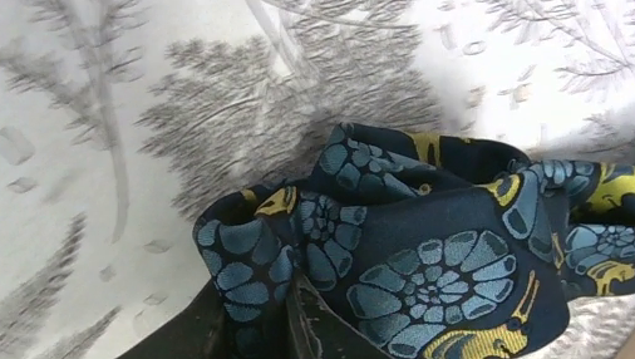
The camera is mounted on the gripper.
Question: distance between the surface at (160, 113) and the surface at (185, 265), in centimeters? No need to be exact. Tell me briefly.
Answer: About 4cm.

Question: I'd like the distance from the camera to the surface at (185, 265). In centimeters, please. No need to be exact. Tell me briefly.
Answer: 15cm, roughly.

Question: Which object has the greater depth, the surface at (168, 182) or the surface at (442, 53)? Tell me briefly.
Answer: Probably the surface at (442, 53).

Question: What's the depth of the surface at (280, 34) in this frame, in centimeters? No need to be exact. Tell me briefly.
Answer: Roughly 14cm from the viewpoint.

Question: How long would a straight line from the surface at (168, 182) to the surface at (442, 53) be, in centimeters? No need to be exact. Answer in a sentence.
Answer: It comes to 9cm.

